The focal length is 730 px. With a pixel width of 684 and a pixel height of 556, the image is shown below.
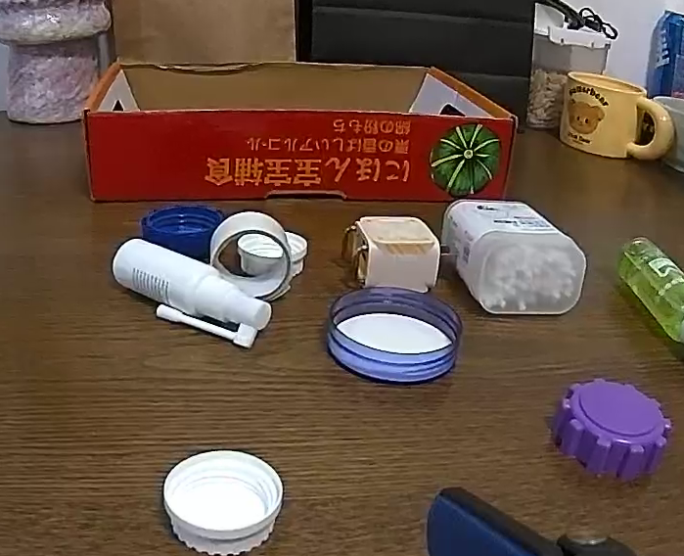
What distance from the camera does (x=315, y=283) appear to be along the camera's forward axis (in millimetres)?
428

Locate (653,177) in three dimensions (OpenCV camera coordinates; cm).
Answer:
(33.3, -10.6, 72.1)

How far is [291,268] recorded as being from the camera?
1.296 feet

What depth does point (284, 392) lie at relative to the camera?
0.329m

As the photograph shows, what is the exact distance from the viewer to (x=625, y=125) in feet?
2.496

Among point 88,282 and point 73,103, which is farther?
point 73,103

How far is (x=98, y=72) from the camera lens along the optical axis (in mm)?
769

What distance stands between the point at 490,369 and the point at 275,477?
14.9cm

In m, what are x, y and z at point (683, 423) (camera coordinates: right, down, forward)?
(0.173, 0.068, 0.331)

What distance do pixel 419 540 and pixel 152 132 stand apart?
36.4cm

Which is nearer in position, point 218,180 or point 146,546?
point 146,546

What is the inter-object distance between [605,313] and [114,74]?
48.0cm

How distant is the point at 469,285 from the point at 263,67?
40.3 centimetres

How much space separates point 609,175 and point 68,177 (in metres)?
0.518

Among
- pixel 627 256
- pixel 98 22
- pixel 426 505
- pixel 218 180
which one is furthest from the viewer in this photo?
pixel 98 22

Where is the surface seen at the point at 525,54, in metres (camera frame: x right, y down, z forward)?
(0.217, -0.253, 0.793)

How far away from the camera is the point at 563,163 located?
0.725 meters

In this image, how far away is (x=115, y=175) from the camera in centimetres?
51.8

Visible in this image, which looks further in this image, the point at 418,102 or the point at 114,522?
the point at 418,102

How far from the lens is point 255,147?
527 millimetres

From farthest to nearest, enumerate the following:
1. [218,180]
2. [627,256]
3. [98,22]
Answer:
[98,22] → [218,180] → [627,256]

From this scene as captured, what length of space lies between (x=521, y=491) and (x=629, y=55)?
843 mm

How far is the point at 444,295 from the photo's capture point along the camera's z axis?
42.7cm
